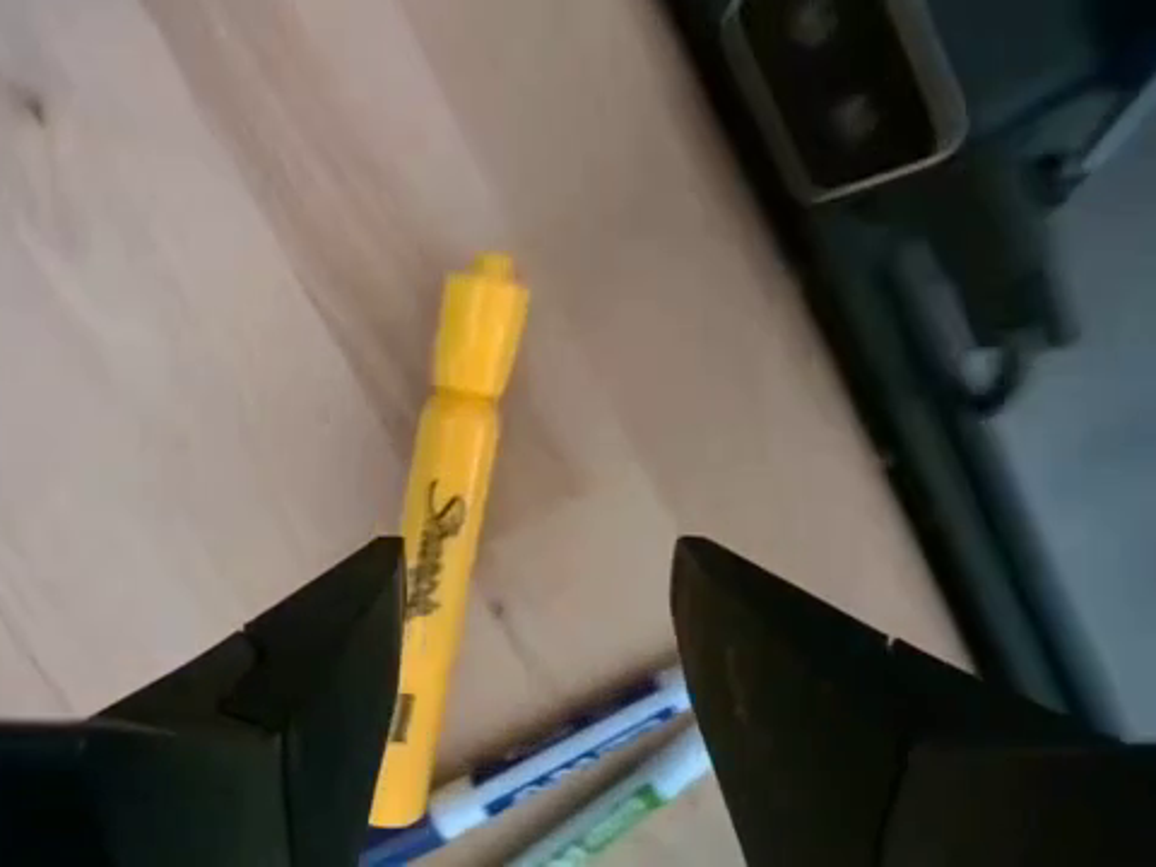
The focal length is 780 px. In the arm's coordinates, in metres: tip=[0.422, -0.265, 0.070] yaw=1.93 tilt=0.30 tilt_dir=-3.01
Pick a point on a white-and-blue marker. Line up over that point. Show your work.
White-and-blue marker: pixel (559, 752)
Where the gripper would land: (495, 507)
Gap right in the picture ≈ 0.014 m
Gap up in the picture ≈ -0.056 m
Picture right, in the arm's axes = (cos(yaw), sin(yaw)) = (cos(1.93), sin(1.93)) = (-0.352, 0.936)
Picture up, in the arm's axes = (-sin(yaw), cos(yaw)) = (-0.936, -0.352)
Move = gap right · picture right + gap up · picture up = 0.014 · (-0.352, 0.936) + (-0.056) · (-0.936, -0.352) = (0.047, 0.033) m
Goal = tip + move = (0.422, -0.265) + (0.047, 0.033) = (0.469, -0.232) m
Distance to move = √(0.047² + 0.033²) = 0.057 m
Already lined up (within 0.02 m)? 0.057 ≥ 0.02, so no
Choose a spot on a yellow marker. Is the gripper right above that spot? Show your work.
Yellow marker: pixel (446, 516)
Where the gripper would land: (495, 507)
Gap right in the picture ≈ -0.011 m
Gap up in the picture ≈ 0.001 m
Picture right, in the arm's axes = (cos(yaw), sin(yaw)) = (cos(1.93), sin(1.93)) = (-0.352, 0.936)
Picture up, in the arm's axes = (-sin(yaw), cos(yaw)) = (-0.936, -0.352)
Move = gap right · picture right + gap up · picture up = -0.011 · (-0.352, 0.936) + 0.001 · (-0.936, -0.352) = (0.003, -0.011) m
Goal = tip + move = (0.422, -0.265) + (0.003, -0.011) = (0.425, -0.276) m
Distance to move = √(0.003² + (-0.011)²) = 0.011 m
Lined up (within 0.02 m)? 0.011 < 0.02, so yes
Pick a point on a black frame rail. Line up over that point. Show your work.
Black frame rail: pixel (926, 429)
Where the gripper would land: (495, 507)
Gap right in the picture ≈ 0.102 m
Gap up in the picture ≈ 0.017 m
Picture right, in the arm's axes = (cos(yaw), sin(yaw)) = (cos(1.93), sin(1.93)) = (-0.352, 0.936)
Picture up, in the arm's axes = (-sin(yaw), cos(yaw)) = (-0.936, -0.352)
Move = gap right · picture right + gap up · picture up = 0.102 · (-0.352, 0.936) + 0.017 · (-0.936, -0.352) = (-0.052, 0.089) m
Goal = tip + move = (0.422, -0.265) + (-0.052, 0.089) = (0.370, -0.176) m
Distance to move = √((-0.052)² + 0.089²) = 0.103 m
Already lined up (within 0.02 m)? 0.103 ≥ 0.02, so no
